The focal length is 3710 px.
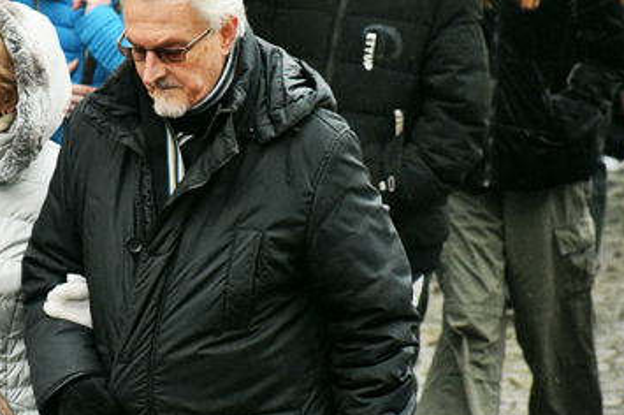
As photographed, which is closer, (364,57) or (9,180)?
(9,180)

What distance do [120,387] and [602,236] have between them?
13819mm

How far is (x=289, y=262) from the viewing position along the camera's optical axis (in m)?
8.18

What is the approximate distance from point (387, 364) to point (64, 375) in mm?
721

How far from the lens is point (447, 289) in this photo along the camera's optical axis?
14.1 meters

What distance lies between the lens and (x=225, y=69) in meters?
8.34

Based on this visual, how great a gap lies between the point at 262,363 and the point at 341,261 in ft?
0.93

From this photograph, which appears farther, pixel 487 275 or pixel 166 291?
pixel 487 275

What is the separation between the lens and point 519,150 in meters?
13.9

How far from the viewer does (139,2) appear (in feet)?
27.0

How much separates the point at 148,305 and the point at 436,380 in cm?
592

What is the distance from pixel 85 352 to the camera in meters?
8.38

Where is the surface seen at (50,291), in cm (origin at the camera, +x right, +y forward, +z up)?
(-61, 859, -19)

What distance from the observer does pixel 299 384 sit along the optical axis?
826cm

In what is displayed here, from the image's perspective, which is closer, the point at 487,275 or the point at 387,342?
the point at 387,342

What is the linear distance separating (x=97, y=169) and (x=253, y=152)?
1.43 feet

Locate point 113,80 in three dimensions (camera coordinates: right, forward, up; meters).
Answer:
(-0.46, 8.64, 0.30)

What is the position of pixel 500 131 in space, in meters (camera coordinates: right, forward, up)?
(0.70, 13.92, 0.29)

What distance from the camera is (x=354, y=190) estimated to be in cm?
827

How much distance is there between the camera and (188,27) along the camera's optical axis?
26.7 feet

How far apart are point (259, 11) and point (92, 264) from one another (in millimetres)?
4638
